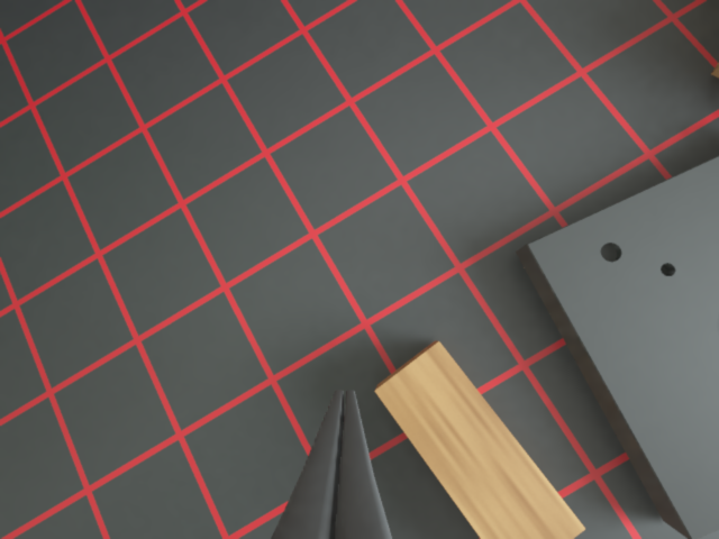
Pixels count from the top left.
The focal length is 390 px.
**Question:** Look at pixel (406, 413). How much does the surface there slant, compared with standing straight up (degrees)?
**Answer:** 90

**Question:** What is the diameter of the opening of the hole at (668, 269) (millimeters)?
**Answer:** 5

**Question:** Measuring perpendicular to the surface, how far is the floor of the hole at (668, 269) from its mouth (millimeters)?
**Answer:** 5

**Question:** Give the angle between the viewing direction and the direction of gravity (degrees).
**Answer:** 11

